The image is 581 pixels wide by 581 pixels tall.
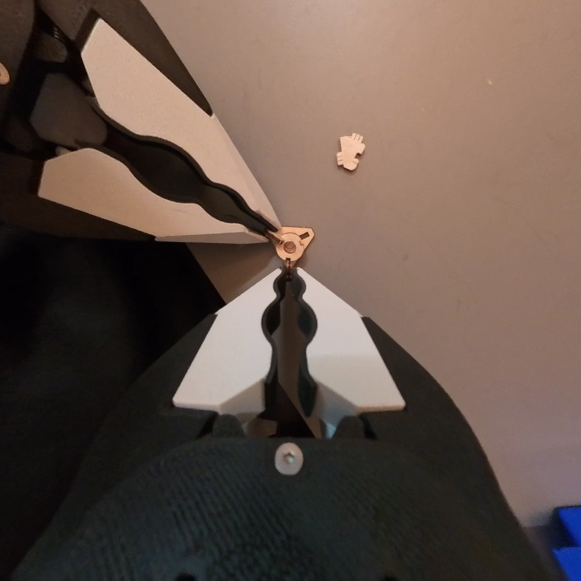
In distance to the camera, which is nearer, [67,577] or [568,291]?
[67,577]

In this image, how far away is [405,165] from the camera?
0.133 m

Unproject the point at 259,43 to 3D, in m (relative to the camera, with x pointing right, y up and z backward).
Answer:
(-0.016, 0.128, -0.126)

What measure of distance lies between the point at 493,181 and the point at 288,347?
0.161 m

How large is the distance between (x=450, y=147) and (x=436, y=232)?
43 millimetres

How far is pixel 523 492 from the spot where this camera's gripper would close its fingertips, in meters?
0.258

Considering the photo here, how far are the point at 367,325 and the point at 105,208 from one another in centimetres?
11.5

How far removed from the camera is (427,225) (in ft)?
0.464

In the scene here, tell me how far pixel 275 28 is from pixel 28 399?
23.3cm

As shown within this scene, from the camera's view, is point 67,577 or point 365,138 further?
point 365,138

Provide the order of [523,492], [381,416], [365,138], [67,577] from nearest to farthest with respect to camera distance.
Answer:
[67,577] → [381,416] → [365,138] → [523,492]

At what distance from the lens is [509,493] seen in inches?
7.76

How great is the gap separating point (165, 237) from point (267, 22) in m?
0.120

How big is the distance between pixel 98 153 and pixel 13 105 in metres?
0.023

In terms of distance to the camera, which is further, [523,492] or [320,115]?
[523,492]

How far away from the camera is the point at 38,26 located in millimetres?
75

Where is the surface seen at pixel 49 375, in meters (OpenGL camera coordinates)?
(-0.137, -0.049, -0.139)

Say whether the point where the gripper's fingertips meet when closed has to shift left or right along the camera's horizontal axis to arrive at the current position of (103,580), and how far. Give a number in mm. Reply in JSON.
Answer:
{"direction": "left", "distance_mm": 28}

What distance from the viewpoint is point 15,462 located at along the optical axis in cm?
11.7

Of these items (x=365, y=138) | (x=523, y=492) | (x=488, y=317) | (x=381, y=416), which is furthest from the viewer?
(x=523, y=492)

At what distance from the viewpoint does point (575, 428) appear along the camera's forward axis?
0.546 feet

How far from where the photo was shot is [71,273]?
157 mm

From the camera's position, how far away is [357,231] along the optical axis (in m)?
0.150

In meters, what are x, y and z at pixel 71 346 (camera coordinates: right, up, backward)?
(-0.133, -0.034, -0.148)

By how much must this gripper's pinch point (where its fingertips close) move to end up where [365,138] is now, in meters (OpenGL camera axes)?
(0.041, 0.068, 0.021)

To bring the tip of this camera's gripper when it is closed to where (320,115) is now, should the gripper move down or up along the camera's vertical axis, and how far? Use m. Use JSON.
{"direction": "up", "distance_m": 0.081}

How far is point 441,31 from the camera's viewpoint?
0.112 meters
